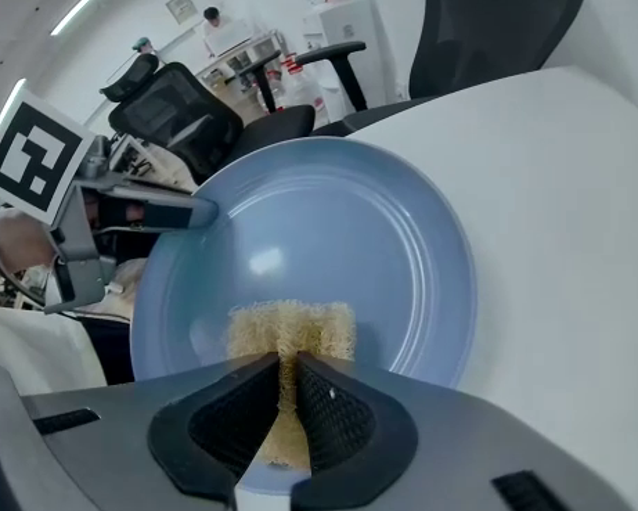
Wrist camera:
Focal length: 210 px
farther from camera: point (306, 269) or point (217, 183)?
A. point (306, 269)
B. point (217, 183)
B. point (217, 183)
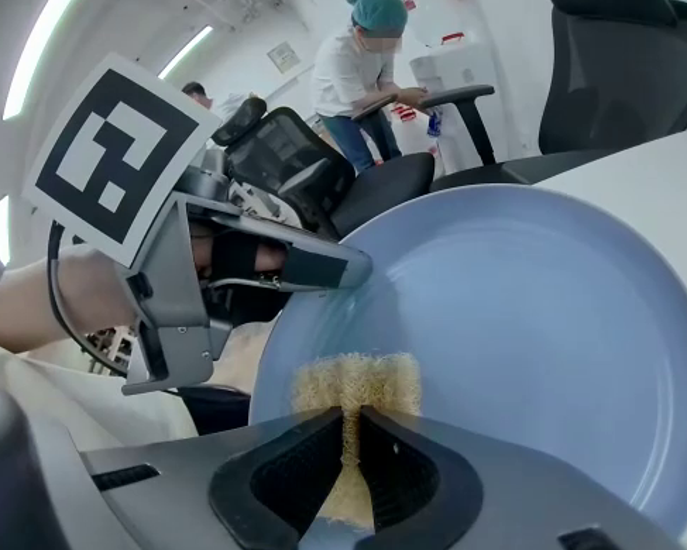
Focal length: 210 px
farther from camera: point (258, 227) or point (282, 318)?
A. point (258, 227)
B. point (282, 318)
B. point (282, 318)
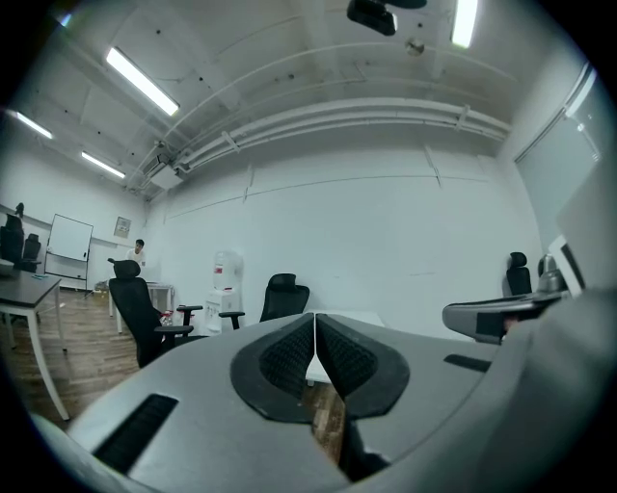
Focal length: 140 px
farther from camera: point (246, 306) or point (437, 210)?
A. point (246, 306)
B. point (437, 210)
A. point (246, 306)
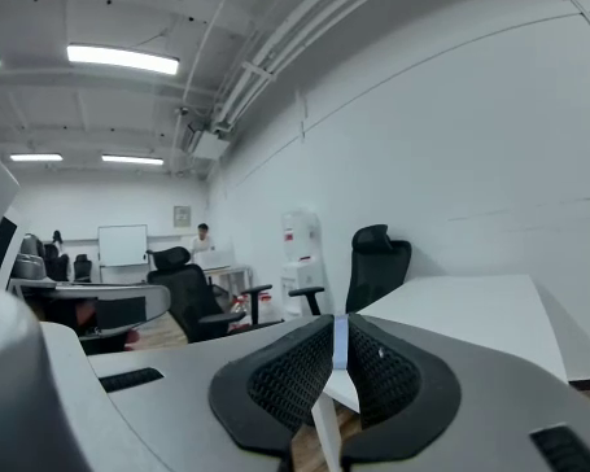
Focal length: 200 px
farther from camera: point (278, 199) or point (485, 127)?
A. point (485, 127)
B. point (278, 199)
B. point (278, 199)
